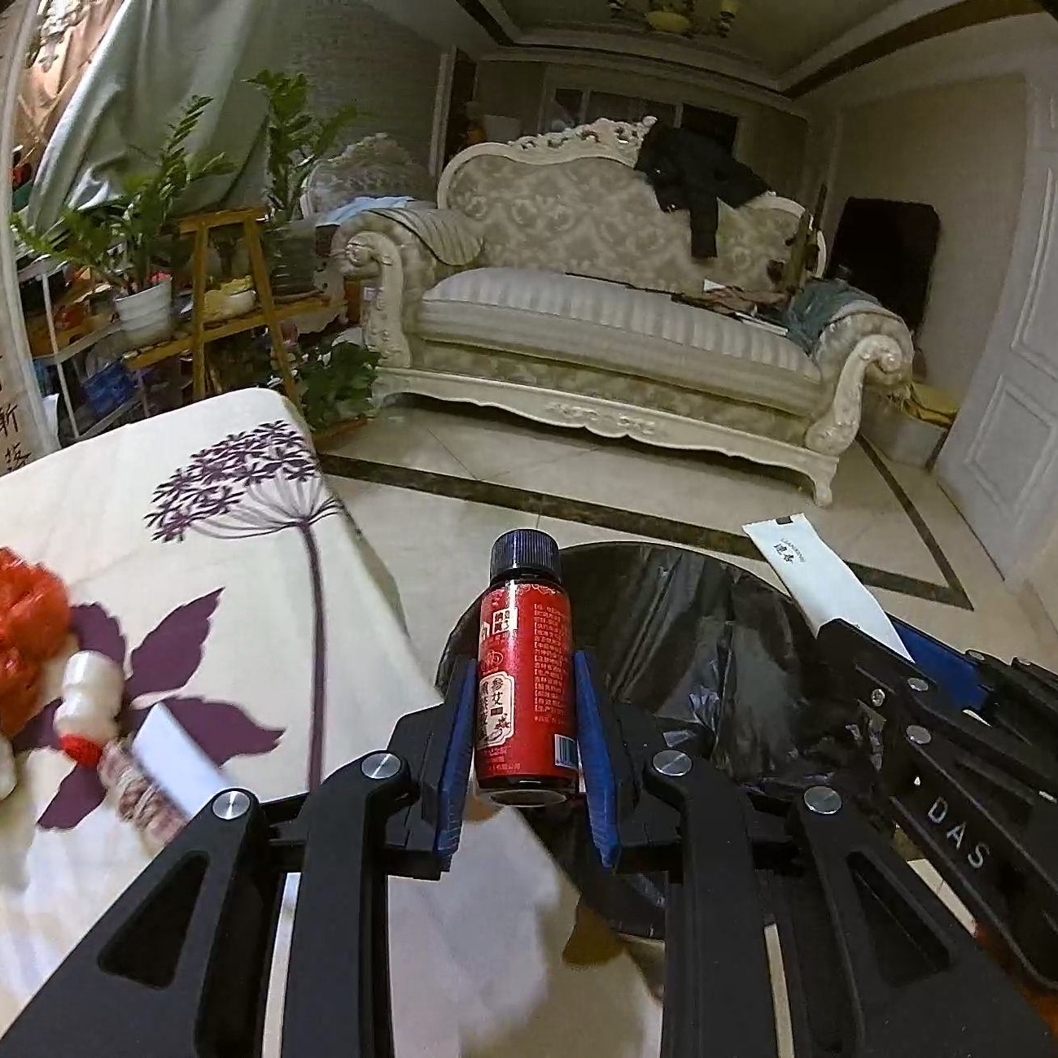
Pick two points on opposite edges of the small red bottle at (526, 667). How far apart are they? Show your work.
Physical span ≈ 2.1 cm
Endpoints: (479, 670), (571, 665)
Apparent span = sqrt((571 - 479)^2 + (670 - 665)^2) = 92 px
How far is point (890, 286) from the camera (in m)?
2.250
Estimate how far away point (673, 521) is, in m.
1.342
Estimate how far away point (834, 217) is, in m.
2.876
